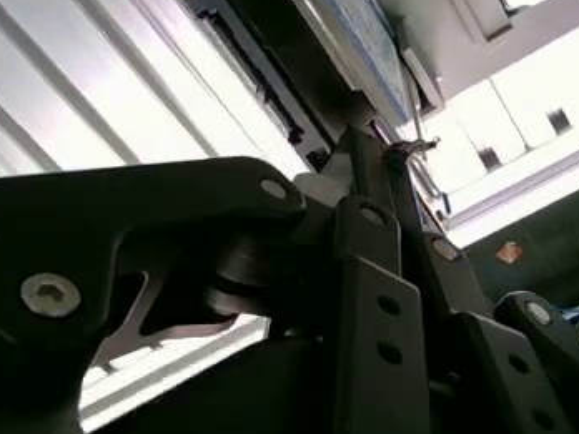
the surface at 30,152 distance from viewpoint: 14 inches
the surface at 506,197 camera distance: 14 inches
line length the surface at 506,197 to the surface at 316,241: 11 inches
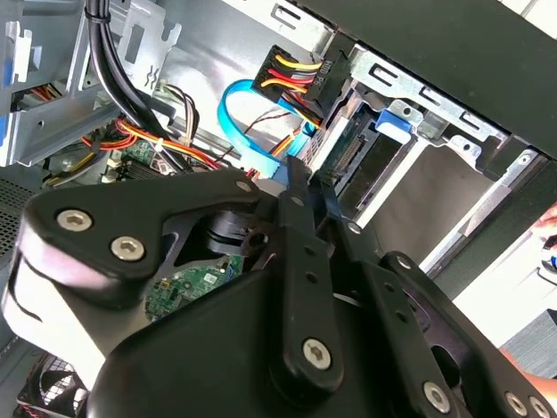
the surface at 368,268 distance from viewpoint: 4 inches
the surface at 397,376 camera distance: 3 inches
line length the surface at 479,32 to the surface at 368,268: 4 inches
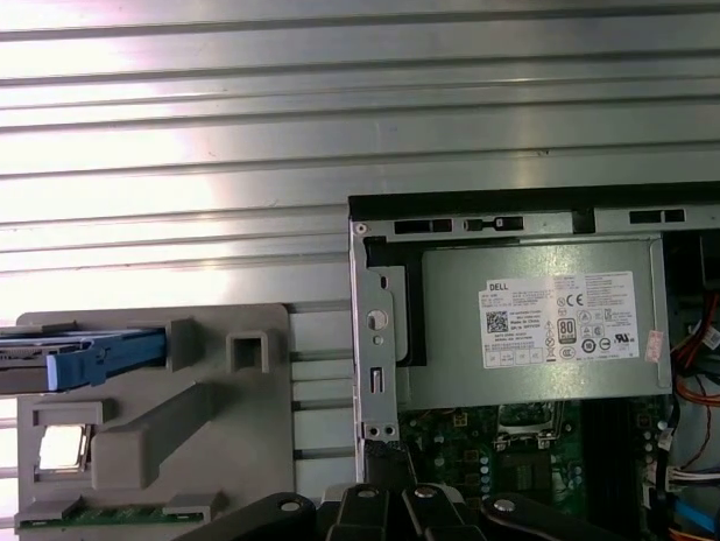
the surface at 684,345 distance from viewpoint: 13 inches
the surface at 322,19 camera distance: 15 inches
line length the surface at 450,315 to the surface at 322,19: 12 inches
